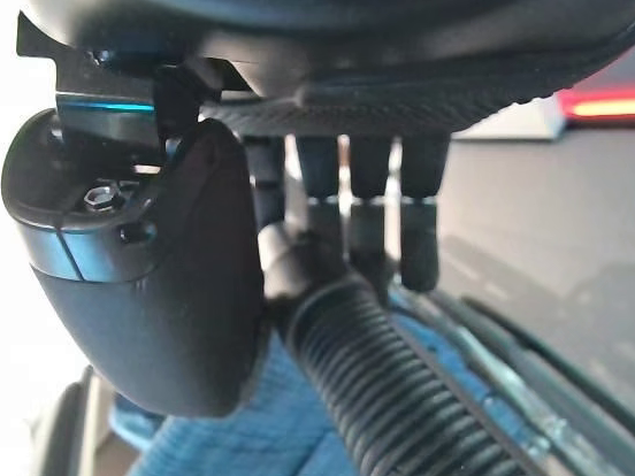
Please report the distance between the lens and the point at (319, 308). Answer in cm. 8.8 centimetres.
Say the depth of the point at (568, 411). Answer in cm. 22.3 centimetres.
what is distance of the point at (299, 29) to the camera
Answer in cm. 4.5 centimetres.
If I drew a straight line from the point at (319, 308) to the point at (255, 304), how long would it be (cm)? 1.6 centimetres.
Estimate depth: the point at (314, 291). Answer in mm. 90 millimetres.
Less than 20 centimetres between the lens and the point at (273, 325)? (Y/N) Y.
